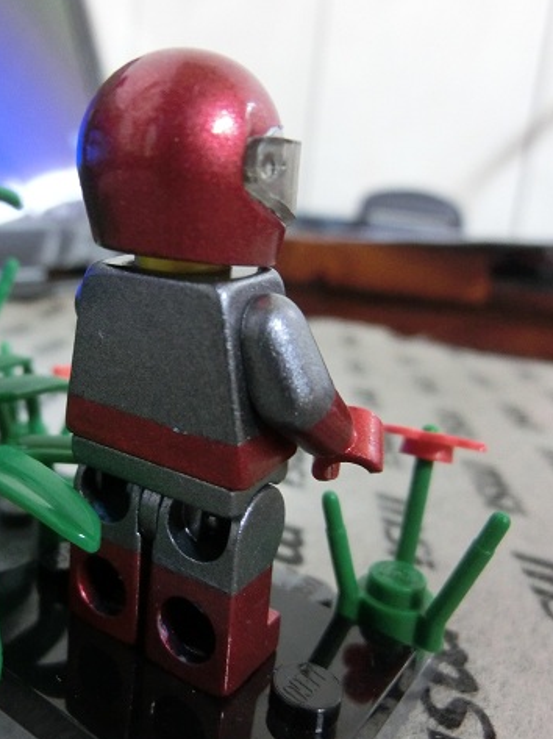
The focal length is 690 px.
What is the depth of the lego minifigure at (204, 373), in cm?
5.2
